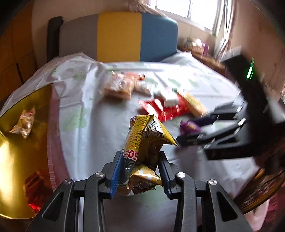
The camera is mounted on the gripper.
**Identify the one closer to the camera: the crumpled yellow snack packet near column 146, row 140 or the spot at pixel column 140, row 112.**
Closer: the crumpled yellow snack packet near column 146, row 140

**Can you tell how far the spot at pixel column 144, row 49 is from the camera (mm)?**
803 millimeters or so.

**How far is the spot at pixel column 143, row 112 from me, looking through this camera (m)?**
It's roughly 0.219 meters from the lens.

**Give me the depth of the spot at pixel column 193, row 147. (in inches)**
I'd say 6.9 inches.

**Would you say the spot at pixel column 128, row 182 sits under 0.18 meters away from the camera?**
Yes.

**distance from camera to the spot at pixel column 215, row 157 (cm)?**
Estimated at 9.3 centimeters.

